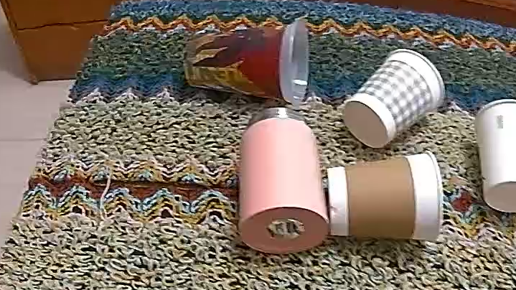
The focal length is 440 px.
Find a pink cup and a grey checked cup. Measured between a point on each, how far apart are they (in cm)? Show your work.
Pink cup: pixel (280, 185), depth ~ 30.6 cm
Grey checked cup: pixel (394, 97), depth ~ 37.0 cm
Difference in the image plane ~ 13.2 cm
Depth difference = 37.0 - 30.6 = 6.4 cm
Straight-line distance = sqrt(difference in the image plane**2 + depth difference**2) = sqrt(13.2**2 + 6.4**2) = 14.7 cm
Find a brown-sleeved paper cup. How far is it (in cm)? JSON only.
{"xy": [387, 197], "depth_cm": 30.9}
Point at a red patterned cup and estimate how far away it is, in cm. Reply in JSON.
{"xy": [247, 63], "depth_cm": 39.9}
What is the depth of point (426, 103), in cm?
38.6
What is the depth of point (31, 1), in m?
1.198
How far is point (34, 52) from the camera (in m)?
1.367
